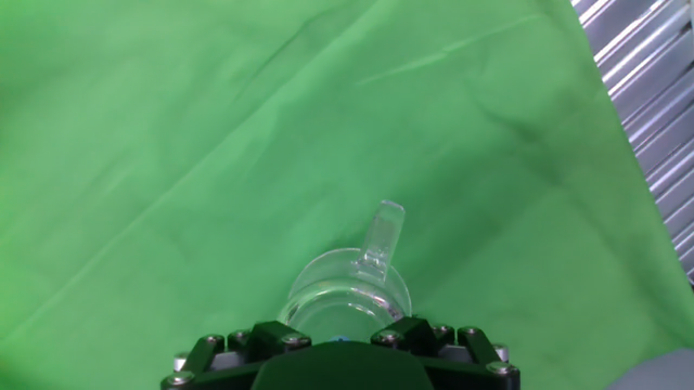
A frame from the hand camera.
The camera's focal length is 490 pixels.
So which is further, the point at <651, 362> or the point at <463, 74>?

the point at <651, 362>

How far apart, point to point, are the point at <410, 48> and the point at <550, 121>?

15 centimetres

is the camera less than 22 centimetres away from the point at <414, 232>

no

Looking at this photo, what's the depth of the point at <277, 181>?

35 centimetres

